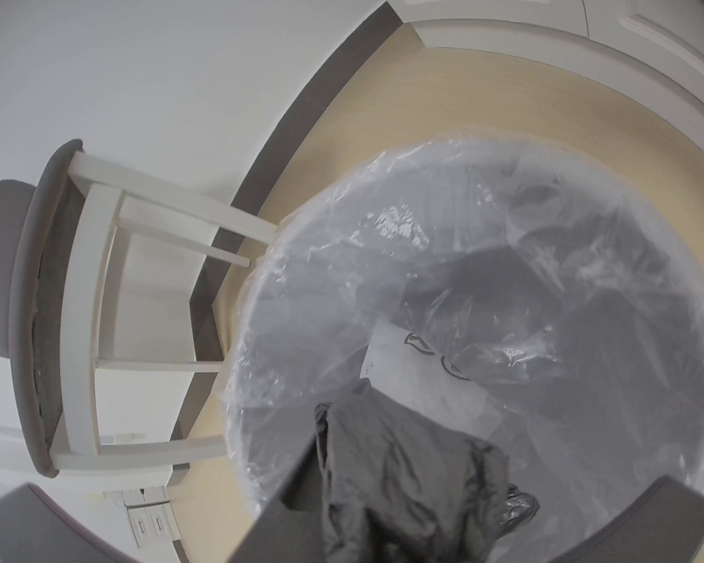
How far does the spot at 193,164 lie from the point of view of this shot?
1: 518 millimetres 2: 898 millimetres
1
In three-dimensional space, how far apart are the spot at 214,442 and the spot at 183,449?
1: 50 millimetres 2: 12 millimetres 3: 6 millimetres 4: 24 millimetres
1
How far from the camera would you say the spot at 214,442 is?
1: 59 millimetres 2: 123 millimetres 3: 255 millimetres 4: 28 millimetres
3
